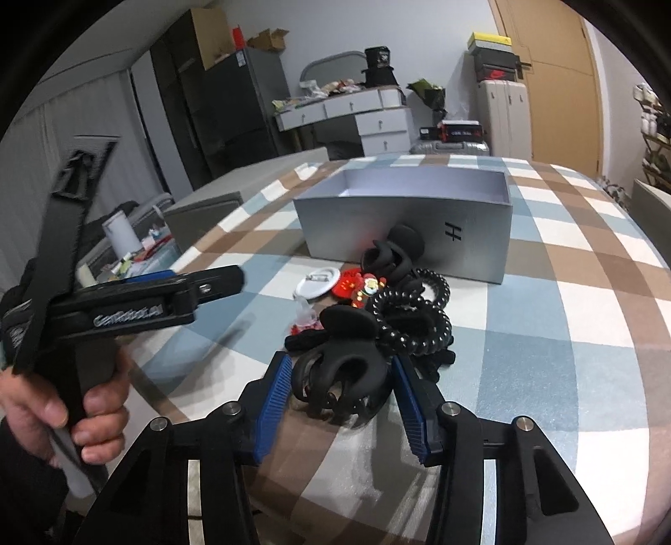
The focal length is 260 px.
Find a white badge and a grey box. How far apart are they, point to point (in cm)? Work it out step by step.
White badge: pixel (317, 283), depth ≈ 21.4 cm
Grey box: pixel (349, 221), depth ≈ 20.5 cm
Gap in the image plane ≈ 5.7 cm
Depth gap = 21.4 - 20.5 = 0.9 cm
Total distance = √(gap in the image plane² + depth gap²) = √(5.7² + 0.9²) = 5.8 cm
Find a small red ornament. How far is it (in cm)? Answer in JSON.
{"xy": [361, 287], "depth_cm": 15.7}
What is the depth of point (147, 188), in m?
2.337
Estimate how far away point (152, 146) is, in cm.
207.1
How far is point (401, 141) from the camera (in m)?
1.471
